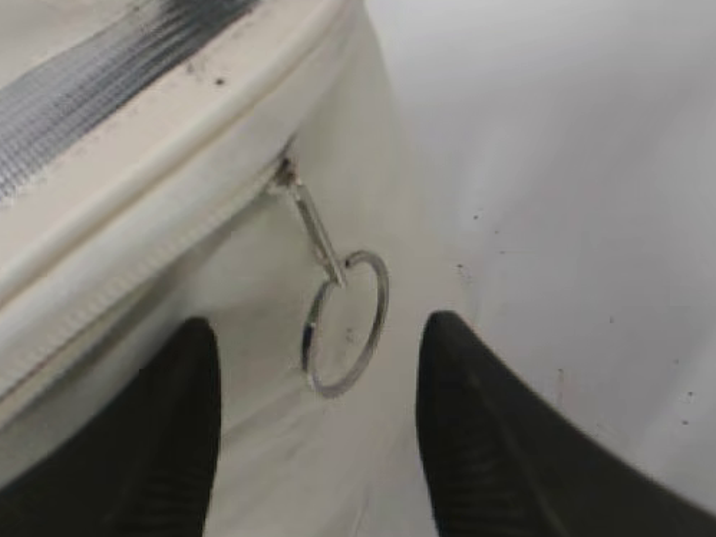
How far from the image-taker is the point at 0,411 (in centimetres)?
9.8

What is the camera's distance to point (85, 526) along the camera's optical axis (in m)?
0.066

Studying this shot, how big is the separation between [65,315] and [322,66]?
0.052m

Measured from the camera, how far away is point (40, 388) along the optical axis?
0.101 meters

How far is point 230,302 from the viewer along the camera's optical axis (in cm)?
12.4

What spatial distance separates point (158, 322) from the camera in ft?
0.374

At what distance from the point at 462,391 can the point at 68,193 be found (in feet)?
0.198

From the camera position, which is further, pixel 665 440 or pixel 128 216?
pixel 665 440

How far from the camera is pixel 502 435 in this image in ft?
0.274

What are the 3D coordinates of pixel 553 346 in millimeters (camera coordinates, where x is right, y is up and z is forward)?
(48, -19, 177)

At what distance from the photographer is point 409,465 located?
0.185 meters

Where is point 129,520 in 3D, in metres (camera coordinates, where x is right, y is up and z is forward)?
(-0.023, -0.025, 0.071)

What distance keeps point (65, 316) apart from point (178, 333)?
0.019 meters

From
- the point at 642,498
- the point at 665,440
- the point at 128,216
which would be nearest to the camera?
the point at 642,498

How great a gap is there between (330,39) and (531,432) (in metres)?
0.063

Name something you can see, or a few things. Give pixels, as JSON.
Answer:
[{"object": "zipper", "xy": [316, 229]}]

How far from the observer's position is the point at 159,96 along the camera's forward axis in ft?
0.337
